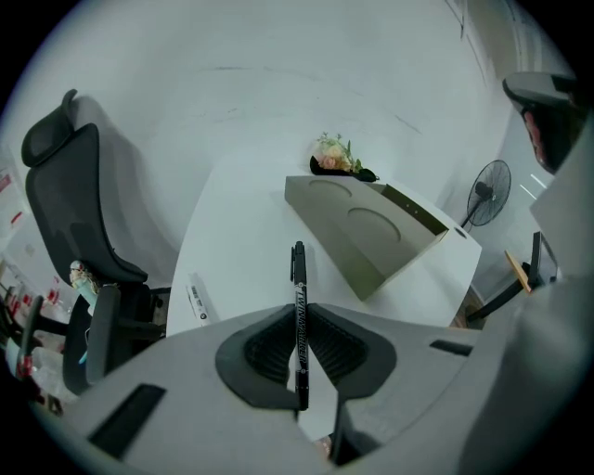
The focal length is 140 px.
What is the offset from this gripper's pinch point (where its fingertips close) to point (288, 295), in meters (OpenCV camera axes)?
(-0.020, 0.017, 0.049)

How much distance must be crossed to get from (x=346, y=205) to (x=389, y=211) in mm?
87

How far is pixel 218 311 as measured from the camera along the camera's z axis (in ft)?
0.43

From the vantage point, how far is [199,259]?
17.0cm

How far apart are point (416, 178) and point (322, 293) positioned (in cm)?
116.6

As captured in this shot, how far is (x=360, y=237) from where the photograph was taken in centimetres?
16.5

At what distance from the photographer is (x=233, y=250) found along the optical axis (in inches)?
7.54

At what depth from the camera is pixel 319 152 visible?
0.45 metres

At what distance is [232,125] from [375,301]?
0.56 m

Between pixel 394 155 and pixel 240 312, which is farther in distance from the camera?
pixel 394 155

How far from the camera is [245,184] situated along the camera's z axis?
33.6 centimetres

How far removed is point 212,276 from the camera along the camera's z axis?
6.24 inches

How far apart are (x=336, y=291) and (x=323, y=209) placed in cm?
11.6

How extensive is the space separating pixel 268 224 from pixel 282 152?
1.167 ft

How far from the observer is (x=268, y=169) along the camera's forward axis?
0.43 metres

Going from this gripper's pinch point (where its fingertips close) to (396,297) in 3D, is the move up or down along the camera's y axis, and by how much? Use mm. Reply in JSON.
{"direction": "down", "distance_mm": 37}

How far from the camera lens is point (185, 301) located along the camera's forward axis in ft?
0.42

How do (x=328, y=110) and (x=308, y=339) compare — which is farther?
(x=328, y=110)

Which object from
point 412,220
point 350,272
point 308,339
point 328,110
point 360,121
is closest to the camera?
point 308,339

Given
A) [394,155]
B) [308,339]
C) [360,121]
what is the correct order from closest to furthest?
[308,339] → [360,121] → [394,155]

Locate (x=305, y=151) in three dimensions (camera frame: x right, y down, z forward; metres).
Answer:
(0.030, -0.321, 0.482)

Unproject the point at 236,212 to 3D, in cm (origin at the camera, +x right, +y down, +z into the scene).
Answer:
(-11.6, -4.4, 25.0)

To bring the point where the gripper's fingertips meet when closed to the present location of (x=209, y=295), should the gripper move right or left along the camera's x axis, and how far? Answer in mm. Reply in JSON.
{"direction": "left", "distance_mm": 111}

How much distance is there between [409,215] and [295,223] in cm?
22.5

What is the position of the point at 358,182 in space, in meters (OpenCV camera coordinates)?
(0.148, -0.132, 0.313)

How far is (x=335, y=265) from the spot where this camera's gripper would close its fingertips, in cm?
10.0

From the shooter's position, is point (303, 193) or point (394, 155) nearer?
point (303, 193)
